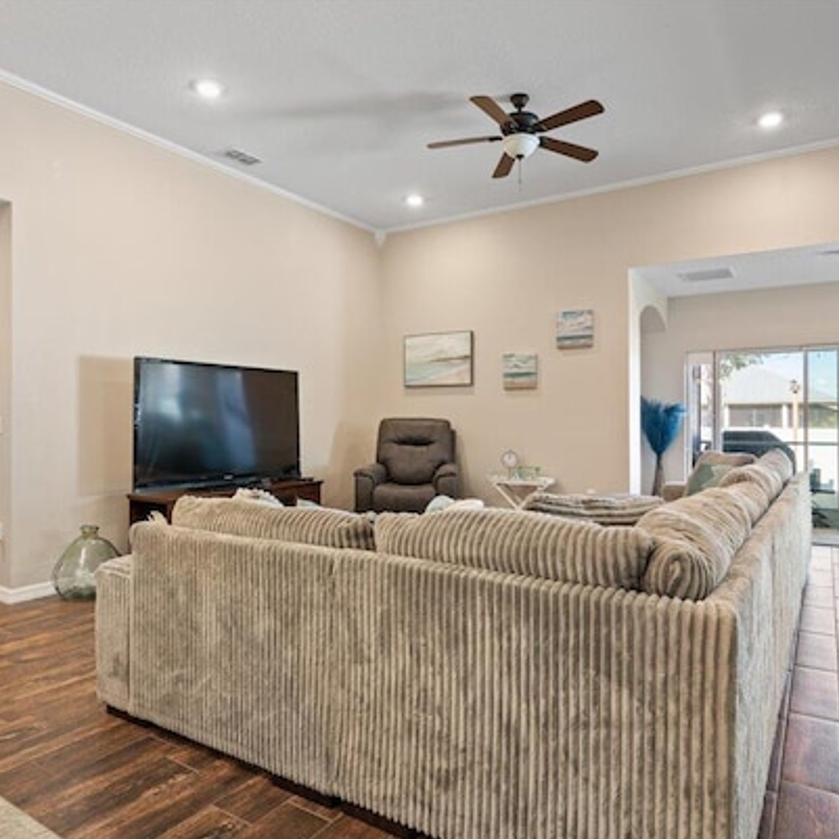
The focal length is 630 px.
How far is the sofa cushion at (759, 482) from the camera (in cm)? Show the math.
Opposite edges: (726, 472), (782, 489)
Actual size ≈ 24.8 cm
Size in the image = √((782 - 726)² + (489 - 472)²) = 59 px
Distance = focal length · actual size / size in the image = 630 · 24.8 / 59 = 264.8 cm
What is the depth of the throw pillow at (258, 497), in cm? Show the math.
Opposite edges: (233, 495), (284, 504)
Actual size ≈ 18.4 cm
Size in the image = √((284 - 233)² + (504 - 495)²) = 52 px
Distance = focal length · actual size / size in the image = 630 · 18.4 / 52 = 222.9 cm
